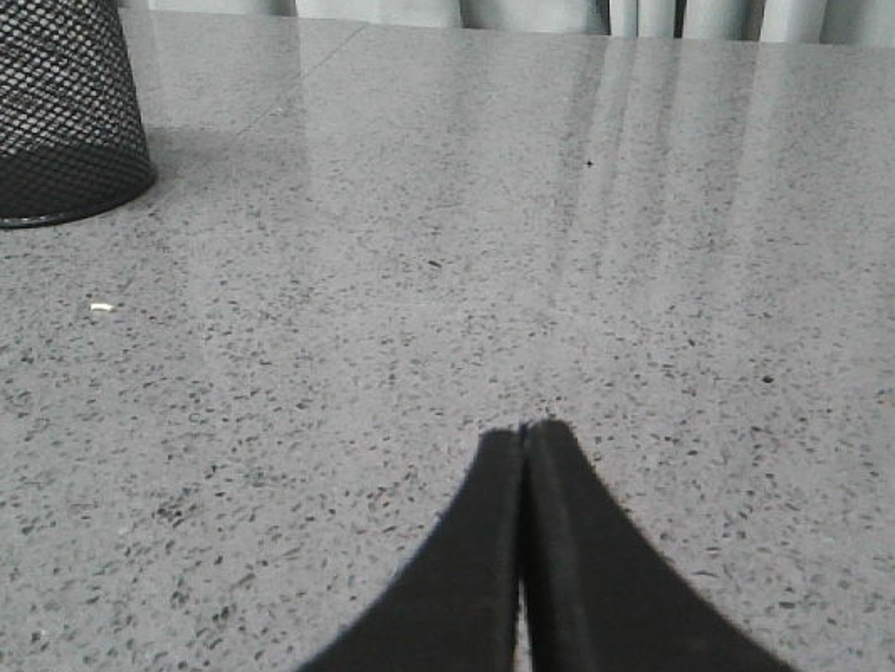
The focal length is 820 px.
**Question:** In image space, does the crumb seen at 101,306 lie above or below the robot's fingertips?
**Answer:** Above.

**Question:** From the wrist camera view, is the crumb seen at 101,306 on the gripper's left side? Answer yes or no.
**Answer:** Yes.

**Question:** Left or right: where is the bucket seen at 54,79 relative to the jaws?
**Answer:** Left.

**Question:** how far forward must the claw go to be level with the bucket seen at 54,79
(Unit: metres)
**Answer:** 0.216 m.

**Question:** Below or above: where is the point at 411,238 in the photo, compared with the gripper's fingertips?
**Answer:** Above.

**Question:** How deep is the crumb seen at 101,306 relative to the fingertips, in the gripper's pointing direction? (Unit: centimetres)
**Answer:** 15.8 cm.

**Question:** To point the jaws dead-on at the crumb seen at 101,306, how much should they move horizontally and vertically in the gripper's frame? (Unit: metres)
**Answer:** Left by 0.142 m, down by 0.040 m.

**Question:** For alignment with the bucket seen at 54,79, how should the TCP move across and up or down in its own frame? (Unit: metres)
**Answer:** Left by 0.174 m, up by 0.026 m.

